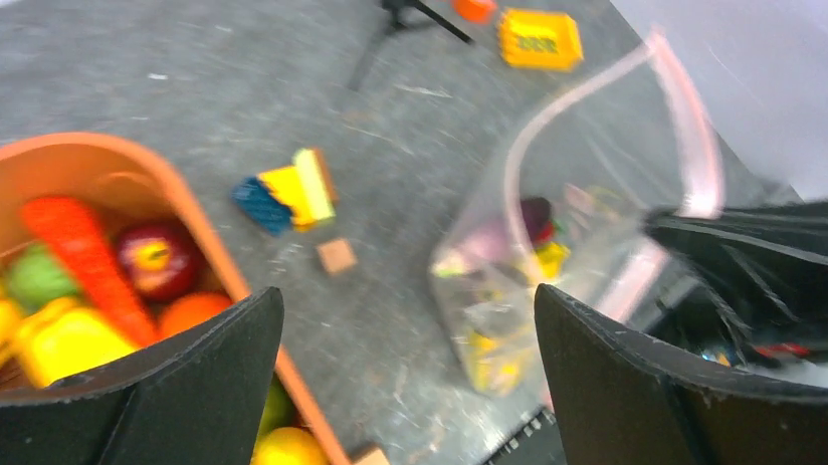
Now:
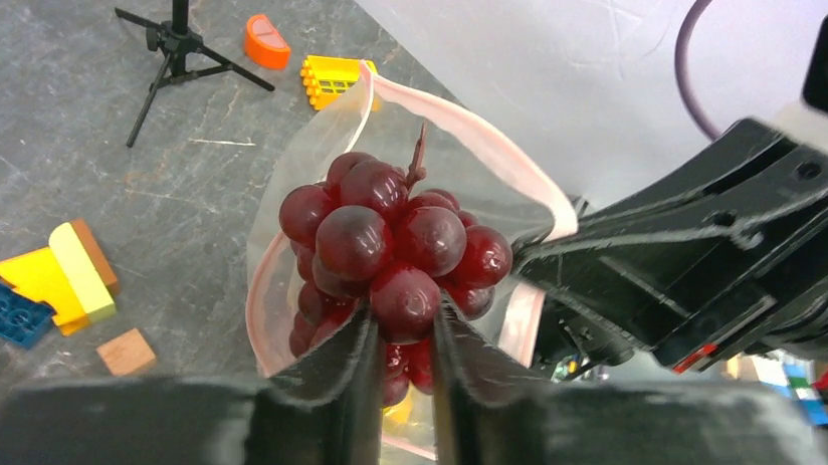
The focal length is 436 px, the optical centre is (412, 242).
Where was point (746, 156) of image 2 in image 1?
out of view
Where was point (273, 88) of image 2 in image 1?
[473, 43]
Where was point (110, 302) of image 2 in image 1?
[330, 215]
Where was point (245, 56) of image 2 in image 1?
[453, 10]
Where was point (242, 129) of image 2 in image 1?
[442, 80]
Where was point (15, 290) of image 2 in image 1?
[271, 194]
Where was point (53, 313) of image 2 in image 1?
[292, 215]
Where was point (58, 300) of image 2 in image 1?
[296, 206]
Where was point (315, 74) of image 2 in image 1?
[513, 30]
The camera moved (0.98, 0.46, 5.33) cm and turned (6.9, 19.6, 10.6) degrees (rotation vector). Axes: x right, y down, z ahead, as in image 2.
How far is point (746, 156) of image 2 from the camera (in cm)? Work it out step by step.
In image 1: out of view, so can't triangulate
Estimated depth ≈ 17.5 cm
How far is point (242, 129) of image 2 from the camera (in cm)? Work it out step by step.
In image 1: (442, 80)
Lens distortion: small
Without the rotation = (442, 80) rotated by (-6.9, -19.6, -10.6) degrees = (266, 143)
Disparity in x = 266 - 242 = 24 px
Pixels from centre = 266 - 412 = -146 px
Depth = (focal length × move right - pixels from centre × move ahead) / disparity = (436 × 0.98 - (-146) × 5.33) / 24 = (427.28 - (-778.18)) / 24 = 1205.46 / 24 = 50.2 cm
